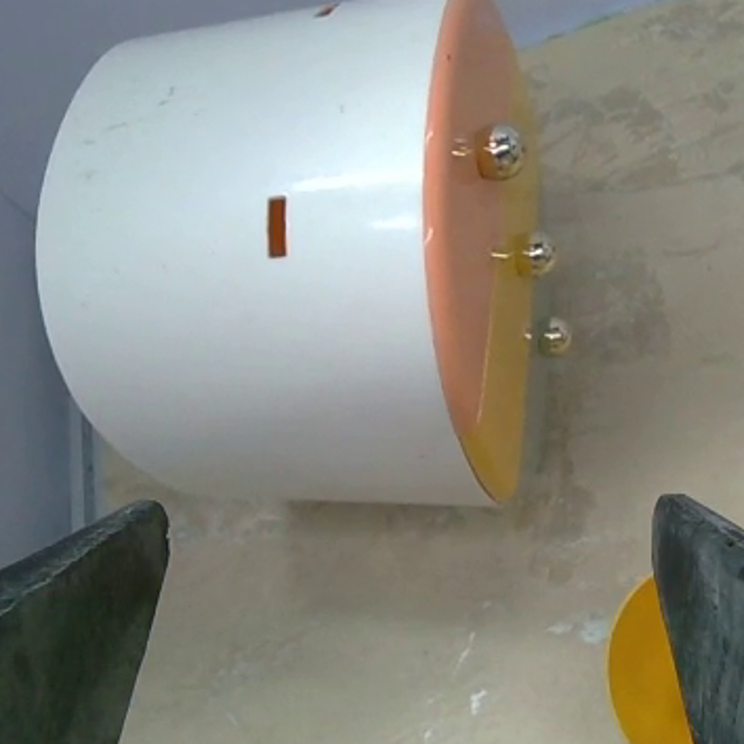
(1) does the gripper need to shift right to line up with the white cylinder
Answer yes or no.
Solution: No.
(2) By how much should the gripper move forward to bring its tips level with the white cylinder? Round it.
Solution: Something like 14 cm.
